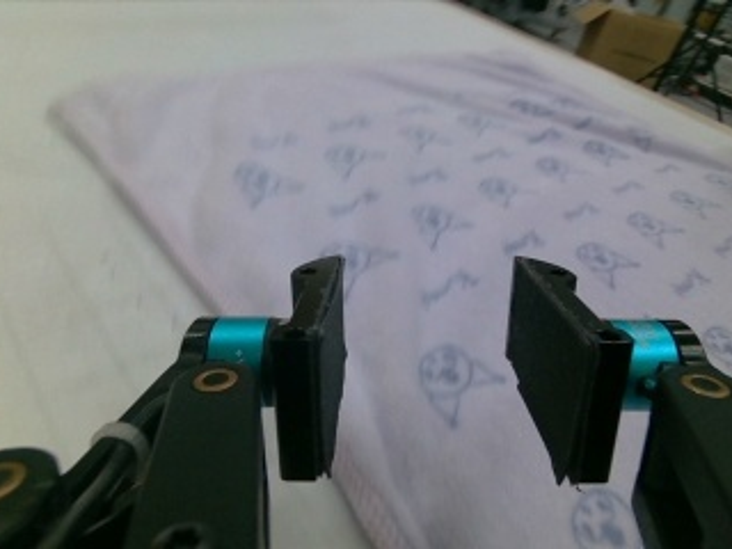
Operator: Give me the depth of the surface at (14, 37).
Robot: Estimated at 28.8 cm.
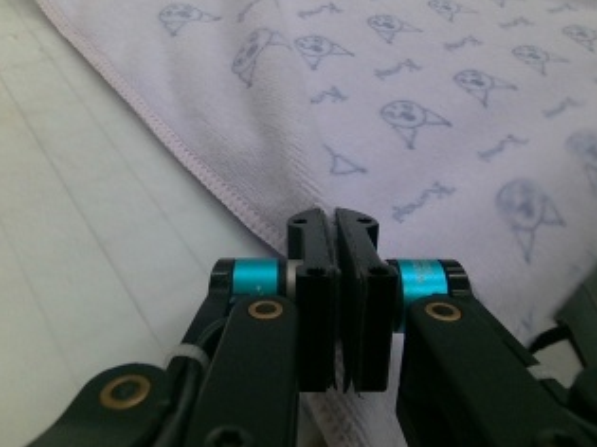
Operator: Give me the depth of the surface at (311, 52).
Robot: Estimated at 19.2 cm.
